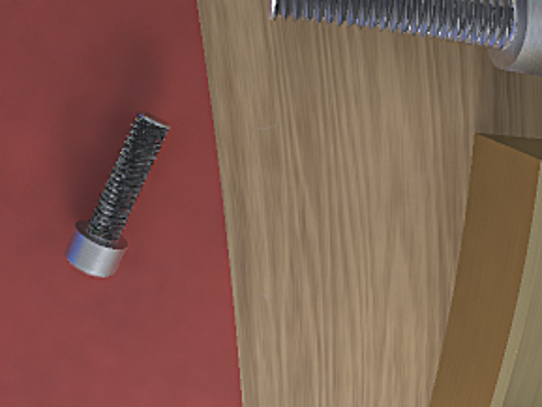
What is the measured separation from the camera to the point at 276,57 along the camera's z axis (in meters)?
0.186

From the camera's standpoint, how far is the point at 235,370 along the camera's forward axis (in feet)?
0.702

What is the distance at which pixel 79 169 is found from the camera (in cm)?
19.1

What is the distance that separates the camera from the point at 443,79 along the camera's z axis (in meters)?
0.191

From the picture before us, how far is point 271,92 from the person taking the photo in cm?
18.9

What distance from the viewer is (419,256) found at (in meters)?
0.206

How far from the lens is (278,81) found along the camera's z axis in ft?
0.617
